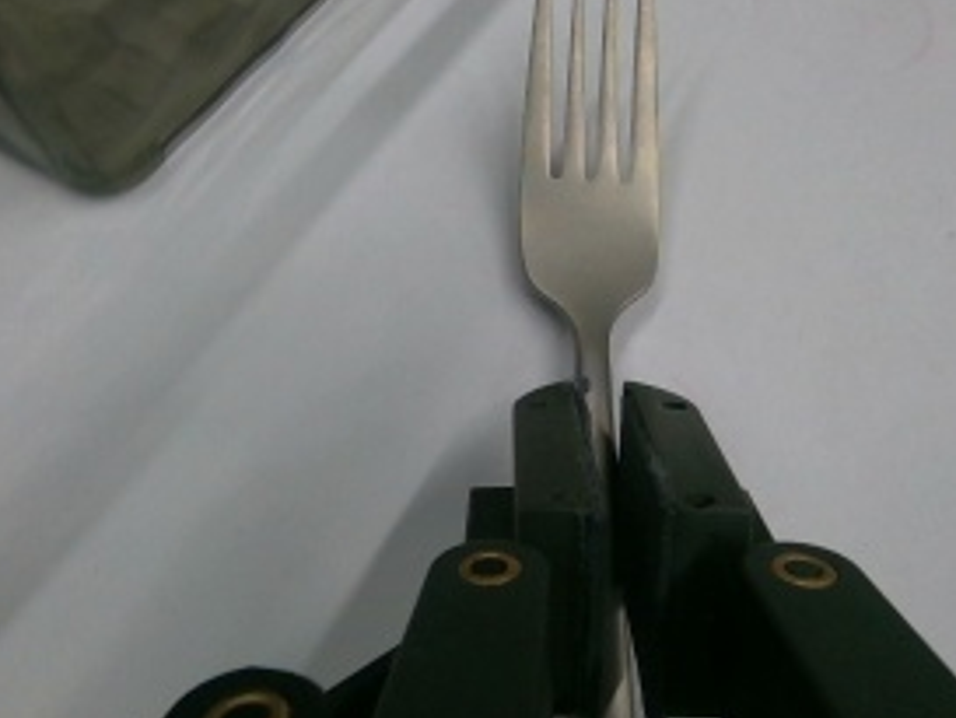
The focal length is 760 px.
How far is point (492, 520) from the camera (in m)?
0.084
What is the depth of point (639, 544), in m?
0.082
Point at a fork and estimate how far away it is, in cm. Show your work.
Location: (590, 208)
Edges: (523, 224), (656, 224)
Size in pixels = 656 - 523 = 133 px
Real size ≈ 2.2 cm
Distance = focal length * real size / size in pixels = 760 * 2.2 / 133 = 12.6 cm
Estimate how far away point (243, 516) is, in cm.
11.3
